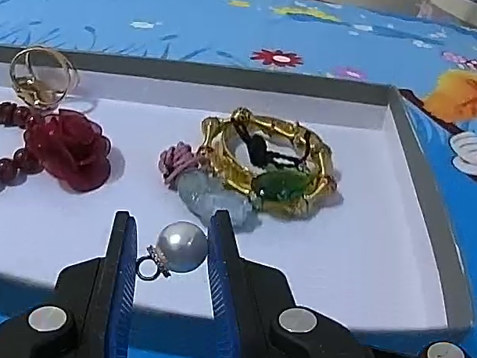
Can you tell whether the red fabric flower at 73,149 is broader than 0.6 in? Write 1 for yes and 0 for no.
1
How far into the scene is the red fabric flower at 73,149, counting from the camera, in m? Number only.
0.229
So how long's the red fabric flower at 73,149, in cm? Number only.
4.9
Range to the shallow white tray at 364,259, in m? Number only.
0.193
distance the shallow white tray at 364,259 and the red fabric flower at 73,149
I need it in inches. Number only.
5.7
